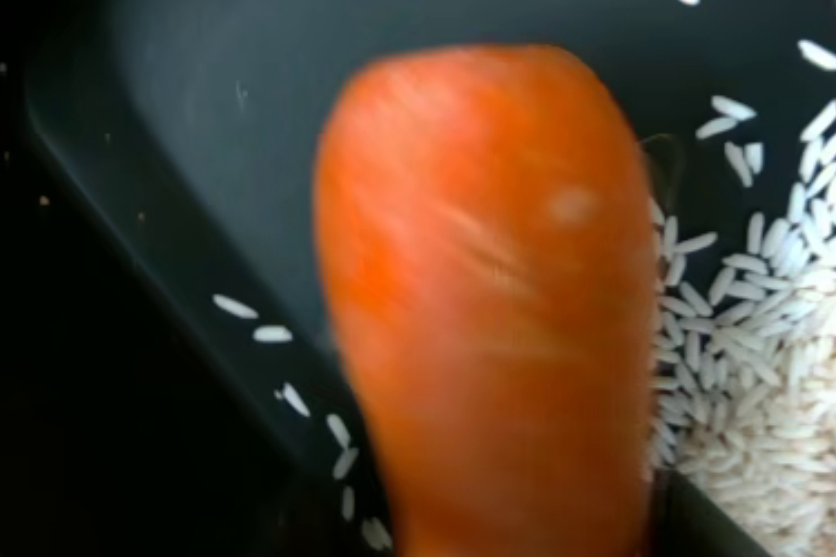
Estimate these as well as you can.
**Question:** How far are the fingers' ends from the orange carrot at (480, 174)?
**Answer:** 4.5 centimetres from the fingertips.

